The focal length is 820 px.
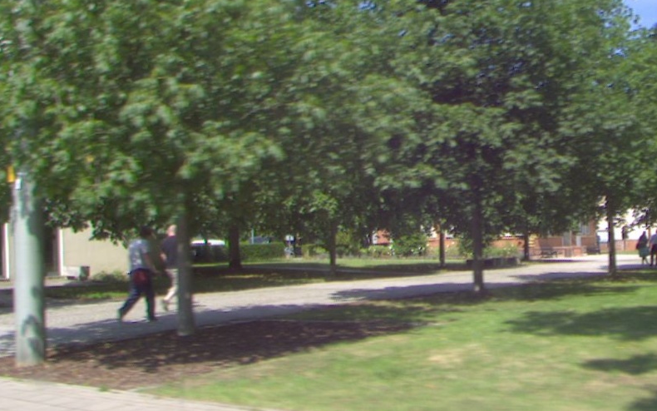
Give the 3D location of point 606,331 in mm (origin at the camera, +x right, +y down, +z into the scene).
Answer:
(3685, 1599, 10370)

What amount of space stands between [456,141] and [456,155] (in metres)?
0.99

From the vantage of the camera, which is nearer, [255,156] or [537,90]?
[255,156]

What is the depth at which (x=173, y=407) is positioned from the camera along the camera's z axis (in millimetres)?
7244

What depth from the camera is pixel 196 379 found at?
8429 mm

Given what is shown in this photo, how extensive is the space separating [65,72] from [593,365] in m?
6.83

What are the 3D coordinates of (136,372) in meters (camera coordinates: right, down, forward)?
(-2.15, 1.85, 9.69)

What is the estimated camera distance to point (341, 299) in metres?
19.9

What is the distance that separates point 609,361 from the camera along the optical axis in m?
8.05

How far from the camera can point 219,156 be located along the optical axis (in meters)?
8.99

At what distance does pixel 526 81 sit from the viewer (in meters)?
16.2

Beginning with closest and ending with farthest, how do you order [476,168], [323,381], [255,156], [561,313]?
[323,381] < [255,156] < [561,313] < [476,168]

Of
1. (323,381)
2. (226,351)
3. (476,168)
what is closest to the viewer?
(323,381)

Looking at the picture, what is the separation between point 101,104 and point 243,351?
3460 millimetres

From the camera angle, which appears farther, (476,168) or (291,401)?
(476,168)

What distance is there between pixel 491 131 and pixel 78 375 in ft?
28.9

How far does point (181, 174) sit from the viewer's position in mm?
10094

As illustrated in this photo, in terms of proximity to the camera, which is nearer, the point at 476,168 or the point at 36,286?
the point at 36,286

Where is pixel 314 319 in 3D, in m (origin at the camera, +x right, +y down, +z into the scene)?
(-0.22, 1.98, 14.80)

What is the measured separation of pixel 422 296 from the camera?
2029 centimetres

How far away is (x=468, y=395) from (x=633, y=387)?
1.42 meters

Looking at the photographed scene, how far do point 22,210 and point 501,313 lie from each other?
7.60 m

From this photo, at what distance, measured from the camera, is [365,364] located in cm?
853
